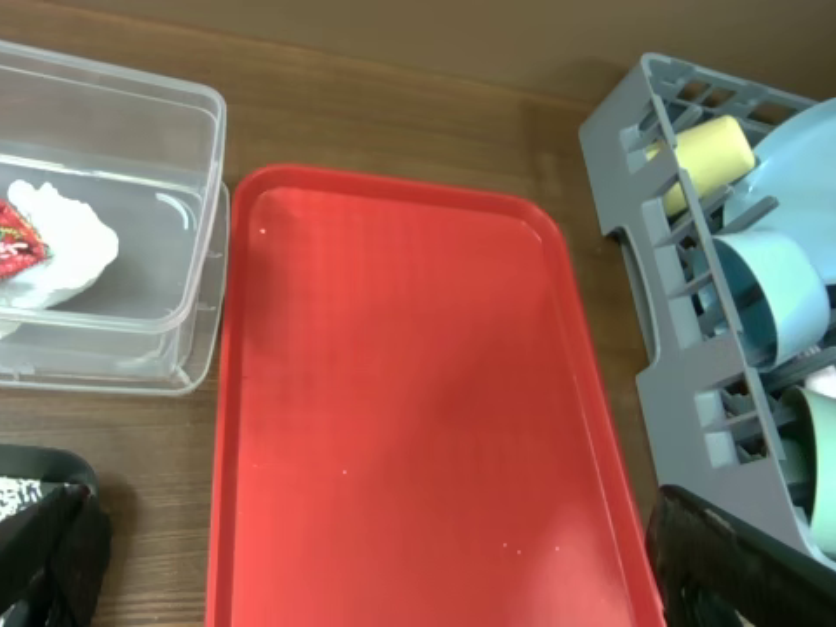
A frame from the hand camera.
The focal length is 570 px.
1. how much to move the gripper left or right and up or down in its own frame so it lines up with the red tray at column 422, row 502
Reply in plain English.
Move 3.1 cm right and 21.1 cm down.
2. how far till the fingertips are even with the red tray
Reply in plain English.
21.7 cm along the approach axis.
